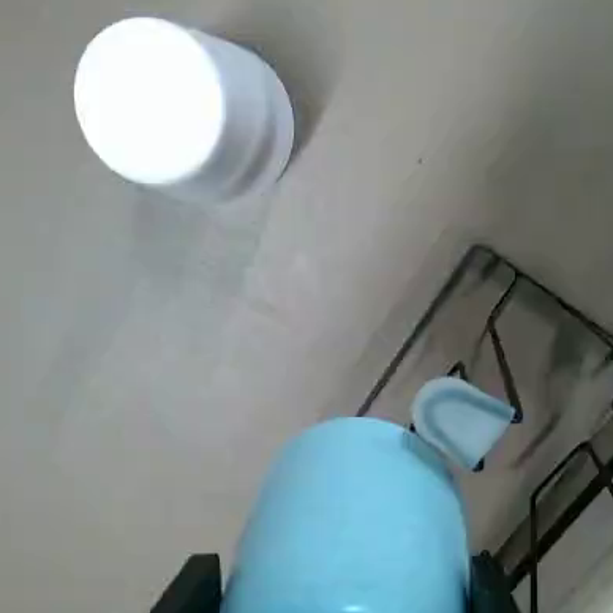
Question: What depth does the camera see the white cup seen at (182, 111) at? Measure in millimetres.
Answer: Roughly 219mm from the viewpoint.

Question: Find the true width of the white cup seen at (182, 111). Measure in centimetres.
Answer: 5.7cm, roughly.

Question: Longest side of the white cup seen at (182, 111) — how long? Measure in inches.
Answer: It's 3.9in long.

